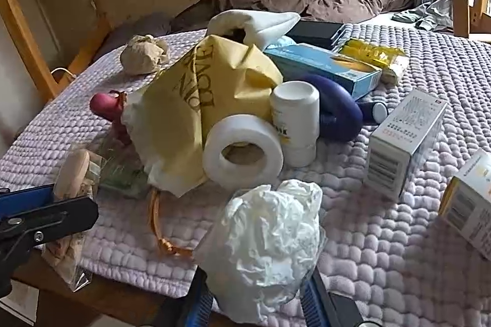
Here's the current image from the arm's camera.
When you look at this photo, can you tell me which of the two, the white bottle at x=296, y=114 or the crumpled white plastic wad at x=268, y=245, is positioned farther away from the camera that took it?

white bottle

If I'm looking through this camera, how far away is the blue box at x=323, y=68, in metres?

0.217

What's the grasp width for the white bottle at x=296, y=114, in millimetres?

29

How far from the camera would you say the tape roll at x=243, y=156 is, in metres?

0.204

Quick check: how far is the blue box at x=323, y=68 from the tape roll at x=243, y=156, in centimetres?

9.4

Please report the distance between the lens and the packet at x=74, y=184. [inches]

5.5

